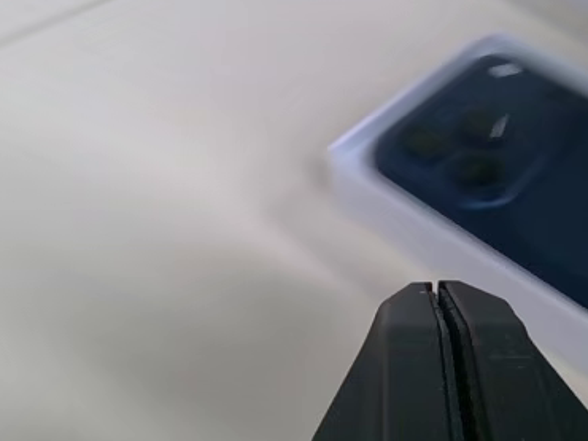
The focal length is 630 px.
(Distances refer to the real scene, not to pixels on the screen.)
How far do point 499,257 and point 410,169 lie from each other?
3.9 centimetres

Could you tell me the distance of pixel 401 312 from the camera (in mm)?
78

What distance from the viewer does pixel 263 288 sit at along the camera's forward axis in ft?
0.533

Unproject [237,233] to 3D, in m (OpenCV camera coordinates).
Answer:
(-0.015, 0.004, 0.175)

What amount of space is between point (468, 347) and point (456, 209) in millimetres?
90

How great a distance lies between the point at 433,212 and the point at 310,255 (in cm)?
3.5

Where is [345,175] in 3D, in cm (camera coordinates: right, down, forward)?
(1.5, -1.2, 17.2)

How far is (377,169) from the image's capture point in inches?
6.68

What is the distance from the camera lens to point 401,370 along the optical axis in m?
0.067

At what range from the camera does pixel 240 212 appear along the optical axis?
179 mm

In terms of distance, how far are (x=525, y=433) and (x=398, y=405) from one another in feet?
0.042

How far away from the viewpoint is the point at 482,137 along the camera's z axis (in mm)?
167

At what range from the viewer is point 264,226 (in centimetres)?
17.5

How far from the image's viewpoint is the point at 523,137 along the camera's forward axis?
16.5cm

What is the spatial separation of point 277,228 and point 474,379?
11.3 centimetres

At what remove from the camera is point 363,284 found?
0.160 m

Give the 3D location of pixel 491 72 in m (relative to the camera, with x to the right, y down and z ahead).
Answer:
(0.063, -0.048, 0.196)
